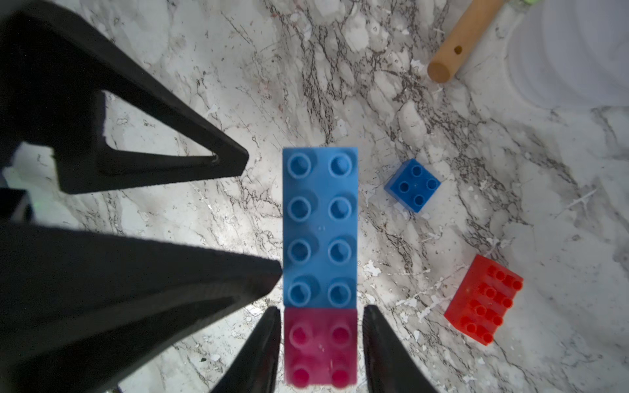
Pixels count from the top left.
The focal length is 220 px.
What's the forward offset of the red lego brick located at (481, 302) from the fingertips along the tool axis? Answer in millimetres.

Depth-wise, along the approach, the red lego brick located at (481, 302) lies in front of the fingers by 69 millimetres.

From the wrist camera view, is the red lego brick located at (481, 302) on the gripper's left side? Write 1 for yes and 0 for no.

0

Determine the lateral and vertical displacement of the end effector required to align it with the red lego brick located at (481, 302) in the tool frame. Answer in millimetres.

Aligning the claw with the red lego brick located at (481, 302) in the end effector's frame takes 140 millimetres right and 72 millimetres down.

